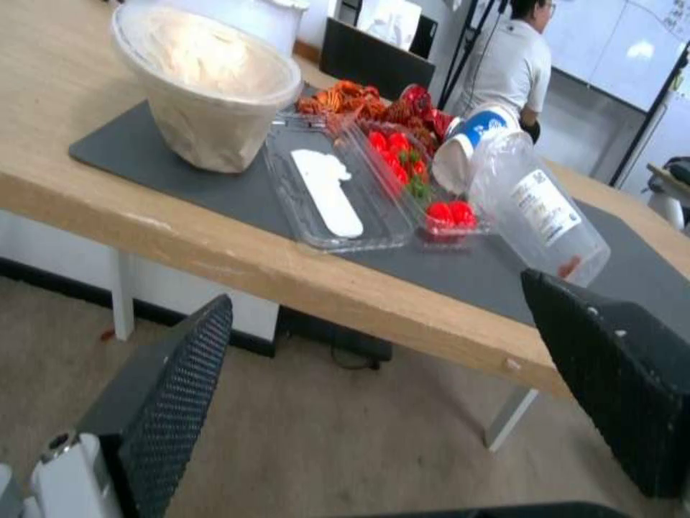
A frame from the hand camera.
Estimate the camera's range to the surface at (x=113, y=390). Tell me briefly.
Estimated at 7.7 cm.
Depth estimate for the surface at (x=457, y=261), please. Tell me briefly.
32.2 cm.
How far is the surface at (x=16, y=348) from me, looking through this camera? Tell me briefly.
Roughly 90.2 cm from the viewpoint.
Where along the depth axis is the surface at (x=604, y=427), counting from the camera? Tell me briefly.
Roughly 8.1 cm from the viewpoint.
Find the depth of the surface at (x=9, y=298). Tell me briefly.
Looks like 98.5 cm.
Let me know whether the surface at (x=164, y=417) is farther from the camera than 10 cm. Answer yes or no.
No
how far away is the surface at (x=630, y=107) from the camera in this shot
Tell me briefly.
261.3 cm or so.
